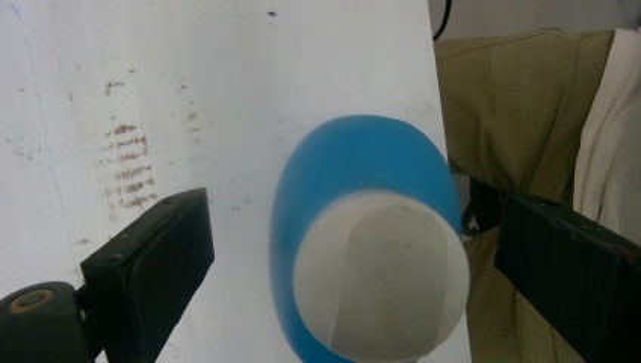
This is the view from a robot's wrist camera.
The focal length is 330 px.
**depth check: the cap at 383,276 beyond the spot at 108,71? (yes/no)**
no

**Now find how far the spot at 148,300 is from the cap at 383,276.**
4.8 cm

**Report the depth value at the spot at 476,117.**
35.7 cm

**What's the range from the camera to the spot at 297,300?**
6.1 cm

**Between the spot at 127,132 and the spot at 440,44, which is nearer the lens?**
the spot at 127,132

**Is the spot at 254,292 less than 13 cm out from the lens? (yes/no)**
no

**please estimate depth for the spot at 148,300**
6.6 cm

